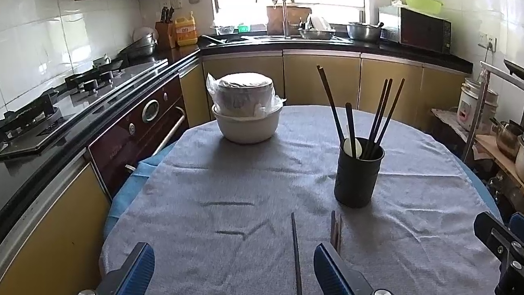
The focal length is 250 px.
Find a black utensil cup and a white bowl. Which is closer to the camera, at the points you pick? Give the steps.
Black utensil cup: pixel (357, 175), depth ~ 36.6 cm
White bowl: pixel (237, 129), depth ~ 58.5 cm
Comparison: 36.6 < 58.5
Closer to the camera: black utensil cup
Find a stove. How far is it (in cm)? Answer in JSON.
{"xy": [27, 129], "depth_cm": 47.9}
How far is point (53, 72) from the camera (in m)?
0.826
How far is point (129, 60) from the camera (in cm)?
129.8
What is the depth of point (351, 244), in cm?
34.3
